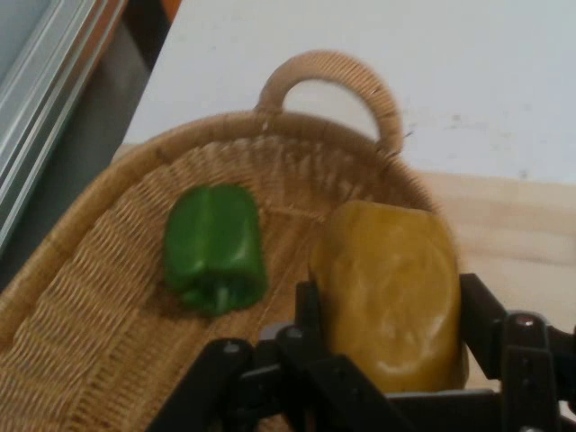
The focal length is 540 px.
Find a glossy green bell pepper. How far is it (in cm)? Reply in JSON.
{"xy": [214, 246], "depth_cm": 34.5}
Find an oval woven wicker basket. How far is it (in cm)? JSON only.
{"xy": [100, 298], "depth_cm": 38.0}
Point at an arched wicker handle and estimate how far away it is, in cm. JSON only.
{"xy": [328, 76], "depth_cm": 34.8}
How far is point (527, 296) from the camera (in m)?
0.381
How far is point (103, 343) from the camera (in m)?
0.375
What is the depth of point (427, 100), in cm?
47.7
